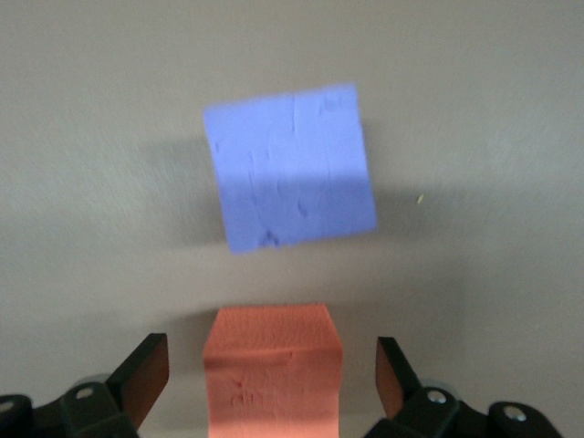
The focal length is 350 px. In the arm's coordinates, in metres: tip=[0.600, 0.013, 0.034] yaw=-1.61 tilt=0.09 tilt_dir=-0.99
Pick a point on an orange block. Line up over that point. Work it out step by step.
Orange block: at (272, 366)
Going straight down, the gripper lands at: (272, 356)
Offset right in the image: about 0.000 m
Offset up in the image: about 0.003 m
Image right, in the arm's axes = (cos(yaw), sin(yaw)) = (cos(-1.61), sin(-1.61)) = (-0.039, -0.999)
Image up, in the arm's axes = (-sin(yaw), cos(yaw)) = (0.999, -0.039)
Move = offset right * image right + offset up * image up = 0.000 * (-0.039, -0.999) + 0.003 * (0.999, -0.039) = (0.003, 0.000) m
Goal = tip + move = (0.600, 0.013) + (0.003, 0.000) = (0.603, 0.013) m
Distance to move = sqrt(0.003^2 + 0.000^2) = 0.003 m
Lined up to begin with (within 0.02 m)? 0.003 < 0.02, so yes
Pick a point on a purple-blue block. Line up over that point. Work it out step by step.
Purple-blue block: at (290, 166)
Going straight down, the gripper lands at: (272, 356)
Offset right in the image: about 0.009 m
Offset up in the image: about 0.085 m
Image right, in the arm's axes = (cos(yaw), sin(yaw)) = (cos(-1.61), sin(-1.61)) = (-0.039, -0.999)
Image up, in the arm's axes = (-sin(yaw), cos(yaw)) = (0.999, -0.039)
Move = offset right * image right + offset up * image up = 0.009 * (-0.039, -0.999) + 0.085 * (0.999, -0.039) = (0.085, -0.012) m
Goal = tip + move = (0.600, 0.013) + (0.085, -0.012) = (0.685, 0.001) m
Distance to move = sqrt(0.085^2 + (-0.012)^2) = 0.086 m
Lined up to begin with (within 0.02 m)? 0.086 >= 0.02, so no
